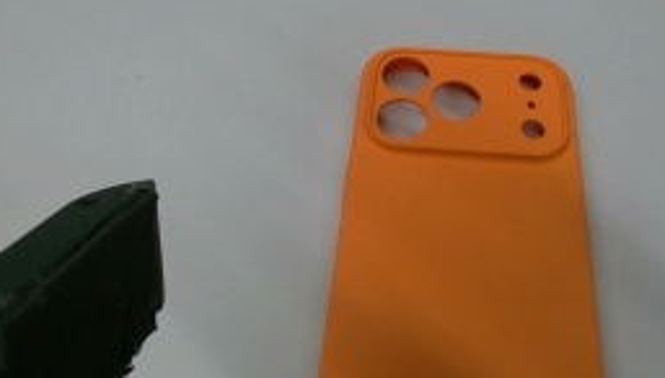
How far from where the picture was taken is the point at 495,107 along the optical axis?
0.186 m

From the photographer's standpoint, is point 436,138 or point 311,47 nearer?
point 436,138

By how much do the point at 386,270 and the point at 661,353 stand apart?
0.263ft

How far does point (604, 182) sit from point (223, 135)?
0.133 metres

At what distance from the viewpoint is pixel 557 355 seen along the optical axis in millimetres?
149

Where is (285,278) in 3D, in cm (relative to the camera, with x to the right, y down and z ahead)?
(-1.4, 2.7, 17.7)

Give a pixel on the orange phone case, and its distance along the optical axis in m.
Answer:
(461, 275), 0.162 m

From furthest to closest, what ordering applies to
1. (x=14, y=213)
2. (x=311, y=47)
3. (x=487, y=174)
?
(x=311, y=47) > (x=14, y=213) > (x=487, y=174)

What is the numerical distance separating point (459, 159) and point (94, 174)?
0.417ft

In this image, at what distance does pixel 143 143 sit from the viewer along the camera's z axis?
20.8cm

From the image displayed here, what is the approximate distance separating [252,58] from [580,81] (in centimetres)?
12.7

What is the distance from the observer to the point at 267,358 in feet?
0.545

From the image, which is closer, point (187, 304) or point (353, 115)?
point (187, 304)

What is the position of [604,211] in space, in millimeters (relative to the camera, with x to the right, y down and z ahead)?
(88, 7, 176)

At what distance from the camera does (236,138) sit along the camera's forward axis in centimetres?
20.5

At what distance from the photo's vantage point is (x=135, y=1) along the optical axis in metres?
0.246

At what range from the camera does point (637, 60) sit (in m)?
0.204

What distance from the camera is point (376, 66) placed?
19.8cm
